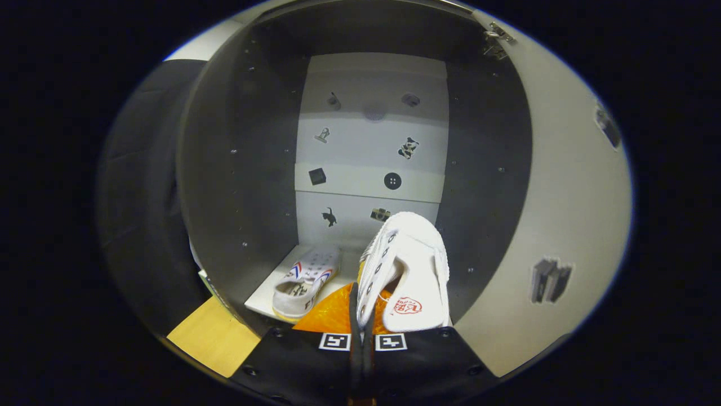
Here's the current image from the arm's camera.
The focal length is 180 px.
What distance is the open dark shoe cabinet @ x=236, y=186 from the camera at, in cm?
22.1 cm.

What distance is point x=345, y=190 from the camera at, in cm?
42.6 cm.

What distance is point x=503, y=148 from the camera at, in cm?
16.2 cm.

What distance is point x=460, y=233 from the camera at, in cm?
28.2 cm.

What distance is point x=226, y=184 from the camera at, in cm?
19.8 cm.

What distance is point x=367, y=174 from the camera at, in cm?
41.0 cm.

